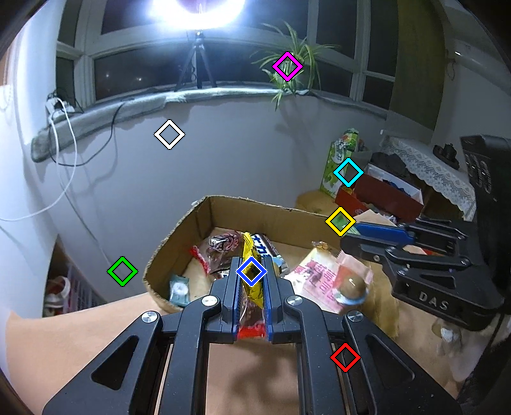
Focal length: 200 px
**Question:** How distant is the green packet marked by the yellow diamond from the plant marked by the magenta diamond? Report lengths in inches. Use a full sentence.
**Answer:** The vector from the plant marked by the magenta diamond to the green packet marked by the yellow diamond has a length of 20.2 in.

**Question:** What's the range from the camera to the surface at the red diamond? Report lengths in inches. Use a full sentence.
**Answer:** Along the camera's viewing axis, the surface at the red diamond is 2.1 in out.

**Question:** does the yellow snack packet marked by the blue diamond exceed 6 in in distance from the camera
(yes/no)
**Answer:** no

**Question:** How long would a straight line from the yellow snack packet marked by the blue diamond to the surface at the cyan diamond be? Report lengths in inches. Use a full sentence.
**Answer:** The Euclidean distance from the yellow snack packet marked by the blue diamond to the surface at the cyan diamond measures 31.3 in.

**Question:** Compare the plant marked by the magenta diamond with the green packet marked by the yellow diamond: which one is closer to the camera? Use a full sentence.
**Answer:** Between the plant marked by the magenta diamond and the green packet marked by the yellow diamond, the one closer to the camera is the green packet.

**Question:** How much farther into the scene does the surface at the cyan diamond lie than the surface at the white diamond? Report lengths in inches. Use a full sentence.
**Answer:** In this image, the surface at the cyan diamond is behind the surface at the white diamond by roughly 11.5 in.

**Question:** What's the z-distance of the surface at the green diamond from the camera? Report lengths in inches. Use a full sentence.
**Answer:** Looking through the camera, the surface at the green diamond is about 24.6 in away.

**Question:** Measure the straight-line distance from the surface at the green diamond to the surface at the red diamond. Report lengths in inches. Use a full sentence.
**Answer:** The surface at the green diamond and the surface at the red diamond are 31.9 in apart.

